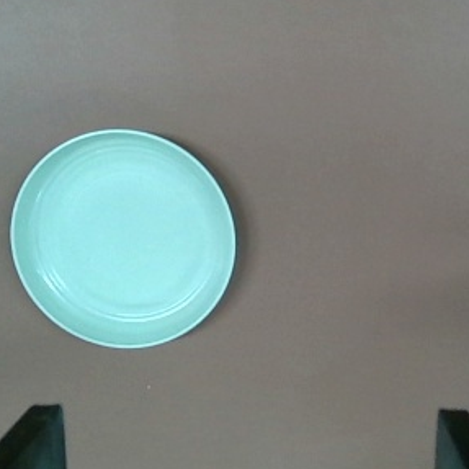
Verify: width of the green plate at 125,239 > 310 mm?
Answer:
No
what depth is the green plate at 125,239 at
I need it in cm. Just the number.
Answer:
57.9
